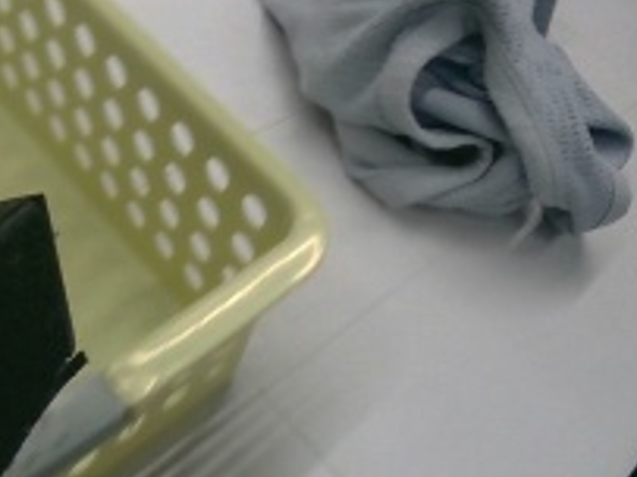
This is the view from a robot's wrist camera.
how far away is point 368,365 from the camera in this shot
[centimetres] 23.8
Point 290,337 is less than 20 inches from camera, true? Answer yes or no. Yes
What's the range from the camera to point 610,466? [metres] 0.236
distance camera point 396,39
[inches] 10.5
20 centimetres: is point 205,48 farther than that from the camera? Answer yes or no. Yes
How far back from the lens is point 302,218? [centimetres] 16.5
